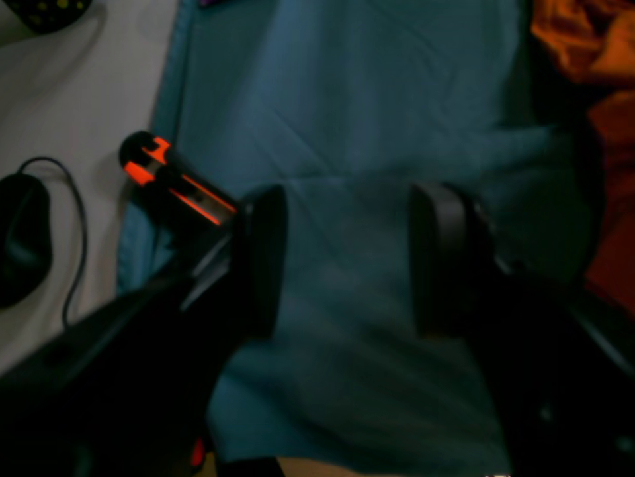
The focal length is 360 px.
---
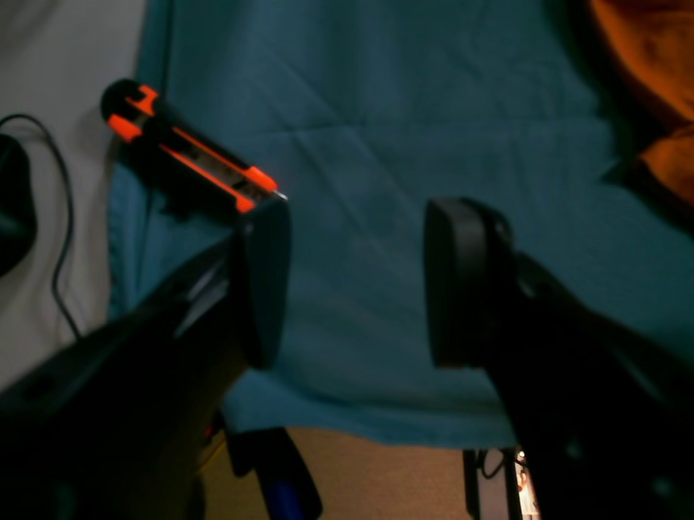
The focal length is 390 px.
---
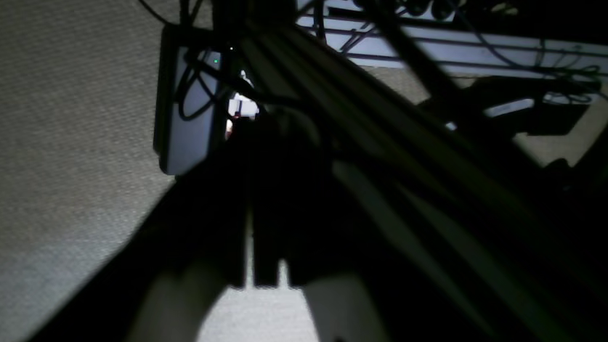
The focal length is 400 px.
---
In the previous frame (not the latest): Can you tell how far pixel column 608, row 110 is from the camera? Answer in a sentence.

I'd estimate 23.4 cm.

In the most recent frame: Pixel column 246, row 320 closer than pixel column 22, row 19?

no

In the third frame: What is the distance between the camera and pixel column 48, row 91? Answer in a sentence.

It's roughly 54.9 cm from the lens.

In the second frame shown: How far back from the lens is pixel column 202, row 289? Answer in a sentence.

That's 8.3 cm.

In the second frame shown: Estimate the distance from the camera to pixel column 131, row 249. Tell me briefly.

About 26.4 cm from the camera.

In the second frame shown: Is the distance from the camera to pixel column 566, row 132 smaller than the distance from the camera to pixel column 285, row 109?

yes

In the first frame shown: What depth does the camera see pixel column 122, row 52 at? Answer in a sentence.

It's roughly 38.1 cm from the lens.

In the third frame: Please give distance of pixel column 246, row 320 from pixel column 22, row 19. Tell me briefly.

Straight line: 69.4 cm.

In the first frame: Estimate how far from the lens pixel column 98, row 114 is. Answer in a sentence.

It's roughly 36.5 cm from the lens.

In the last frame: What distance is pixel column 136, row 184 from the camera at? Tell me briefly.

Depth: 65.7 cm.

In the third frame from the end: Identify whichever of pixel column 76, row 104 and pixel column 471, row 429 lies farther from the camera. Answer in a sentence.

Pixel column 76, row 104 is deeper.

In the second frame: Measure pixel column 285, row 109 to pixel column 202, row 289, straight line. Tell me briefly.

Just about 22.9 cm.

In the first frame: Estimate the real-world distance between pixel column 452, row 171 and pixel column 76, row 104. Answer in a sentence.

It comes to 36.1 cm.

